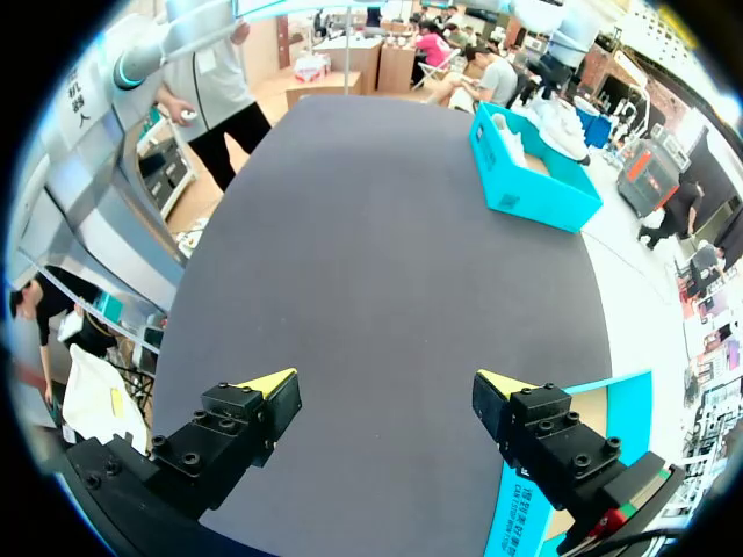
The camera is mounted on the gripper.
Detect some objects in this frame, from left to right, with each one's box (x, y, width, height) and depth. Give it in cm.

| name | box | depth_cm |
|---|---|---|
| blue bin | [470, 103, 133, 130] | 43.9 |
| white shoe | [492, 114, 35, 53] | 52.3 |
| white shoe | [539, 99, 48, 61] | 39.0 |

